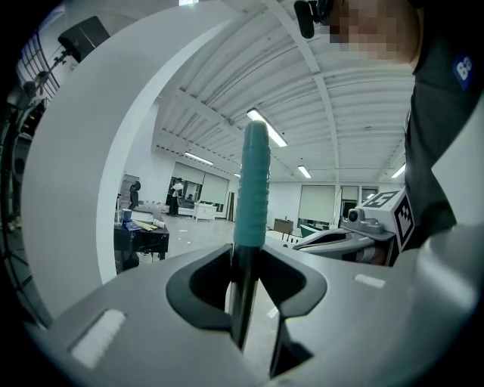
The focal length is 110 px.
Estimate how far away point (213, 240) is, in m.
2.942
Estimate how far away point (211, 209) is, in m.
5.058
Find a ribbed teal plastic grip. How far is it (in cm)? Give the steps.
Location: (251, 219)
Edge pixels: (239, 182), (267, 185)
Span in pixels = √((267 - 239)² + (185 - 182)²) = 28 px
Physical span ≈ 2.2 cm
Distance = focal length × physical span / span in pixels = 110 × 2.2 / 28 = 8.6 cm
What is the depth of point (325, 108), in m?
1.240
